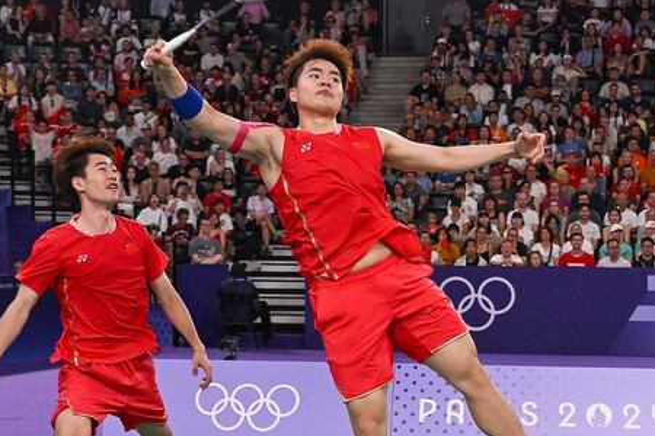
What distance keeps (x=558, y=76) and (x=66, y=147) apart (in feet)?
60.2

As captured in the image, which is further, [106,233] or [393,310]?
[106,233]

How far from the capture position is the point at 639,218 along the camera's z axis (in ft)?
64.5

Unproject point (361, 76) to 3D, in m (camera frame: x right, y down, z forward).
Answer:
(0.64, -2.67, 26.76)

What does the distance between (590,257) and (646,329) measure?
3.94 feet

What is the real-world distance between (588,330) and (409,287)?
13.9 metres

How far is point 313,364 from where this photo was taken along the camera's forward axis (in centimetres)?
1044

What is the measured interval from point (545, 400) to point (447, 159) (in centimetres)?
501

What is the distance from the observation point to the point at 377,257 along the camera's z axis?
5.62 meters

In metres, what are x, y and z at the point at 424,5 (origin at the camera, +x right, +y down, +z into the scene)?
(2.06, -4.56, 30.49)

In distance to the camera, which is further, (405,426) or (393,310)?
(405,426)

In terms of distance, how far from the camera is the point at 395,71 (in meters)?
28.3

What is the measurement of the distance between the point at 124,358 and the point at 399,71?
866 inches

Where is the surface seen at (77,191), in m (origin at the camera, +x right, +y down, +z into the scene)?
(-1.23, -0.13, 6.91)

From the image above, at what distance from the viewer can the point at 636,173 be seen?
20.9 metres

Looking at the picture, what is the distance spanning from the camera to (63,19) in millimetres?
27076

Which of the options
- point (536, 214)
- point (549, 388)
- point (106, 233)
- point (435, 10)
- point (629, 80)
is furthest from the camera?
point (435, 10)

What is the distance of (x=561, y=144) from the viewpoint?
22.1 meters

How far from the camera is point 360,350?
547 cm

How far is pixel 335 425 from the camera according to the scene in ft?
34.4

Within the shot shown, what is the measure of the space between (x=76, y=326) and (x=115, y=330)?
19 centimetres

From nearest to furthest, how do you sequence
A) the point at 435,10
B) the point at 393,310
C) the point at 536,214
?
the point at 393,310 → the point at 536,214 → the point at 435,10

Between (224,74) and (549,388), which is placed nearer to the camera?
(549,388)
